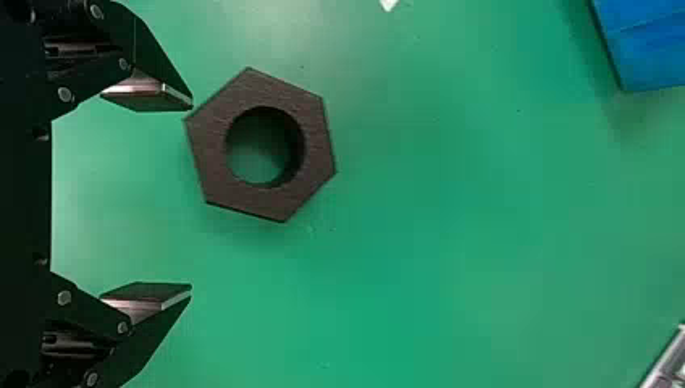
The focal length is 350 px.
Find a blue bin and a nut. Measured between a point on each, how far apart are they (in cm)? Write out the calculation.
Blue bin: at (645, 41), depth ≈ 34.3 cm
Nut: at (317, 138), depth ≈ 23.4 cm
Gap across the image ≈ 33.7 cm
Depth gap = 34.3 - 23.4 = 10.9 cm
Total distance = √(gap across the image² + depth gap²) = √(33.7² + 10.9²) = 35.4 cm
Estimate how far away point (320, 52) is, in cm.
27.7
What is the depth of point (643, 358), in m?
0.471
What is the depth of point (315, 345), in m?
0.300
